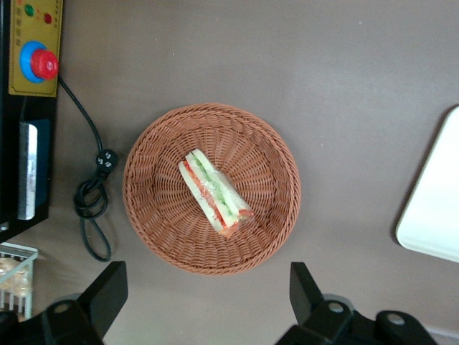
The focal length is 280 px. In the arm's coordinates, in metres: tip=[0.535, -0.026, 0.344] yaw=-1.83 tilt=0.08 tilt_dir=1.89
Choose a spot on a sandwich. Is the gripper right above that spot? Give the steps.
Sandwich: at (214, 193)
Where the gripper would land: (235, 167)
Error right in the image ≈ -0.028 m
Error up in the image ≈ -0.025 m
Image right, in the arm's axes = (cos(yaw), sin(yaw)) = (cos(-1.83), sin(-1.83)) = (-0.256, -0.967)
Image up, in the arm's axes = (-sin(yaw), cos(yaw)) = (0.967, -0.256)
Move = error right · image right + error up · image up = -0.028 · (-0.256, -0.967) + (-0.025) · (0.967, -0.256) = (-0.017, 0.033) m
Goal = tip + move = (0.535, -0.026) + (-0.017, 0.033) = (0.518, 0.007) m
Length of the move = √((-0.017)² + 0.033²) = 0.037 m
Lined up (within 0.02 m)? 0.037 ≥ 0.02, so no
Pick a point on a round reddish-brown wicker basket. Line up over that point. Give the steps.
Round reddish-brown wicker basket: at (158, 230)
Where the gripper would land: (235, 167)
Error right in the image ≈ -0.140 m
Error up in the image ≈ -0.113 m
Image right, in the arm's axes = (cos(yaw), sin(yaw)) = (cos(-1.83), sin(-1.83)) = (-0.256, -0.967)
Image up, in the arm's axes = (-sin(yaw), cos(yaw)) = (0.967, -0.256)
Move = error right · image right + error up · image up = -0.140 · (-0.256, -0.967) + (-0.113) · (0.967, -0.256) = (-0.073, 0.164) m
Goal = tip + move = (0.535, -0.026) + (-0.073, 0.164) = (0.462, 0.138) m
Length of the move = √((-0.073)² + 0.164²) = 0.180 m
Lined up already (within 0.02 m)? 0.180 ≥ 0.02, so no
